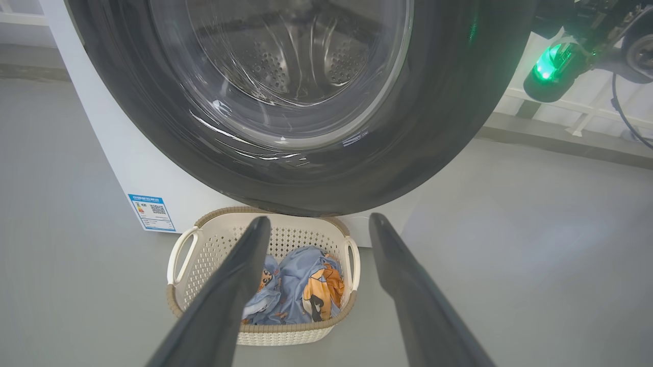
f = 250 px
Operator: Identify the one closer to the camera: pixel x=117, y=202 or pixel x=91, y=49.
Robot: Pixel x=91, y=49 is in front.
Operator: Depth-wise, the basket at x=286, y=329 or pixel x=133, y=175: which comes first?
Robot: The basket at x=286, y=329 is closer.
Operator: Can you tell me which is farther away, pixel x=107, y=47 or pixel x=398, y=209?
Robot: Pixel x=398, y=209 sits farther back.
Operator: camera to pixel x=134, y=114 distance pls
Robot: It's 0.333m away.
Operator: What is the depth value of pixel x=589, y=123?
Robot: Its depth is about 1.111m.
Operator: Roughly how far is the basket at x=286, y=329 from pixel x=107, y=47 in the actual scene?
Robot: Close to 0.410m.
